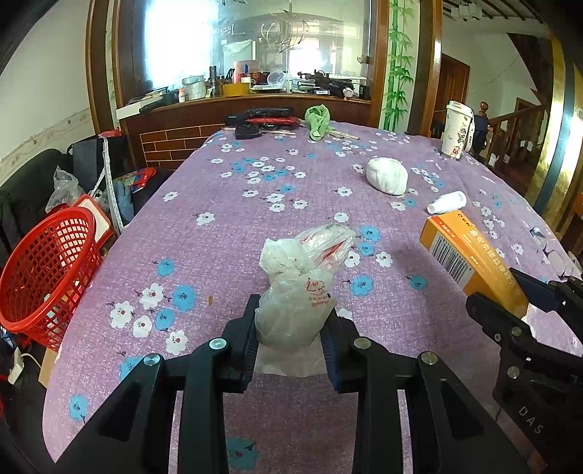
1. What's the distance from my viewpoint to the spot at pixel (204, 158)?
0.394 meters.
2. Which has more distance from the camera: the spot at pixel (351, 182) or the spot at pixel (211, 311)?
The spot at pixel (351, 182).
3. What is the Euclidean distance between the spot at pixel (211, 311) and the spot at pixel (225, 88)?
0.863 meters.
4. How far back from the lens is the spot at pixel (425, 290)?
0.180 meters.
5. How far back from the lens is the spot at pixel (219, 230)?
0.236 meters.
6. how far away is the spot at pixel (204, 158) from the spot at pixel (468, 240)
0.433 meters.
